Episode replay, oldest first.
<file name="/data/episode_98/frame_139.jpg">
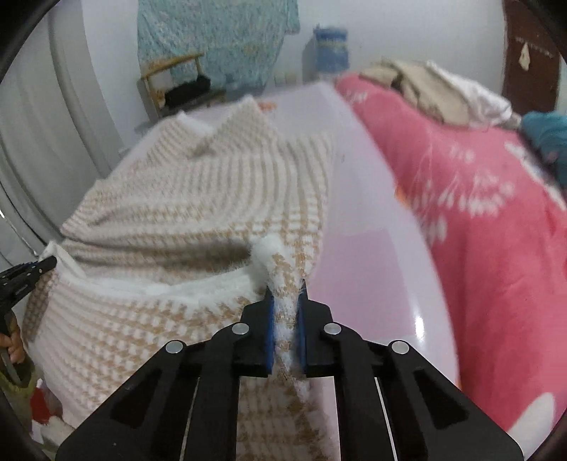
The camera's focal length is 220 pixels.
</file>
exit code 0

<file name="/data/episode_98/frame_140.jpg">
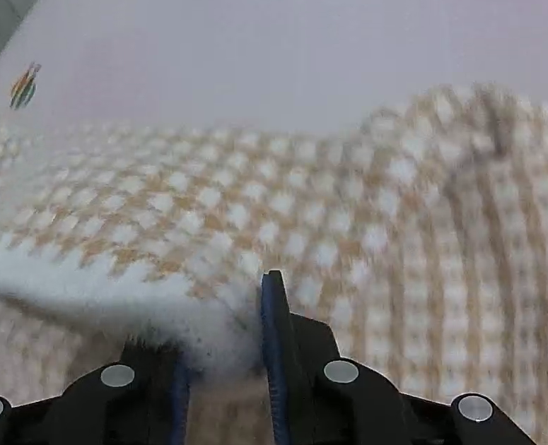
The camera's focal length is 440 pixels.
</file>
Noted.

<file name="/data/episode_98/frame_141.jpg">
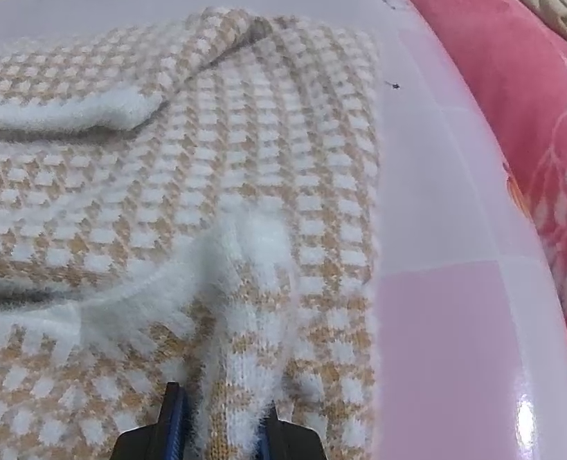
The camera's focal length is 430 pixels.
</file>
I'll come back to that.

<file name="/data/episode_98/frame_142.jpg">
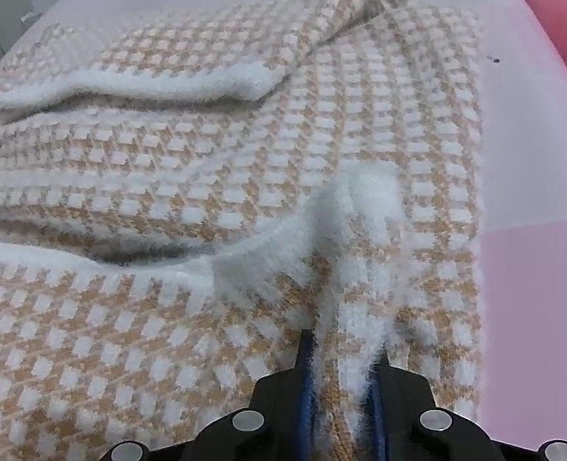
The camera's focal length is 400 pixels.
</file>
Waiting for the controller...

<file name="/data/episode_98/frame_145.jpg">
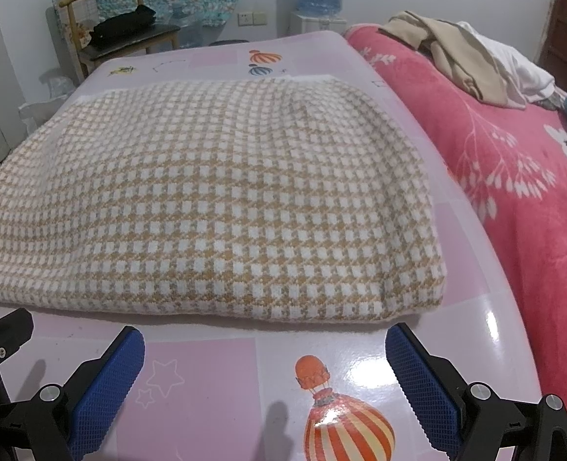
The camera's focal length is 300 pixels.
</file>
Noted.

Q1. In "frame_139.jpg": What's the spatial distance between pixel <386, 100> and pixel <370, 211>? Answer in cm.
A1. about 31.1 cm

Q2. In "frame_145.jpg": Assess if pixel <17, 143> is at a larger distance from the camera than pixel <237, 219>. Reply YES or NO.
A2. YES

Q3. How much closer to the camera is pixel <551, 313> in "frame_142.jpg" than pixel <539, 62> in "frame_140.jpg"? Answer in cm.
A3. 5.9 cm

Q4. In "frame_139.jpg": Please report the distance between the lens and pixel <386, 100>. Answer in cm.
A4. about 34.6 cm

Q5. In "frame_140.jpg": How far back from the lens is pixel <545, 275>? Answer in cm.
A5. about 12.1 cm

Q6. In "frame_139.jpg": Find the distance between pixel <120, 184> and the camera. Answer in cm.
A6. about 25.1 cm

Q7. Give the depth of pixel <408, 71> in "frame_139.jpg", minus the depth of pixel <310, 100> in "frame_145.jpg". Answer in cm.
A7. 7.2 cm

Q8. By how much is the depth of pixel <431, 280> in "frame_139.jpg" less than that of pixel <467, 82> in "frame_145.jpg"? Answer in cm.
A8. 25.2 cm

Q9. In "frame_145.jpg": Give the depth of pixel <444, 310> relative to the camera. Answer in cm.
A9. about 19.5 cm

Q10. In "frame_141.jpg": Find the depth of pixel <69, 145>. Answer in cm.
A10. about 16.9 cm

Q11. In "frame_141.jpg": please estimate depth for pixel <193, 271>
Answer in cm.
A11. about 11.4 cm

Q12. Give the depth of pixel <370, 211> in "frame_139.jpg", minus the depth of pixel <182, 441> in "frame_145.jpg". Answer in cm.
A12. 5.2 cm

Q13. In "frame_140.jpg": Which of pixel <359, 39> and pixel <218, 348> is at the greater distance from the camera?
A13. pixel <359, 39>

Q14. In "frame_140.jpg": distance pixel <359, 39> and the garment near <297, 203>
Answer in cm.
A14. about 13.0 cm

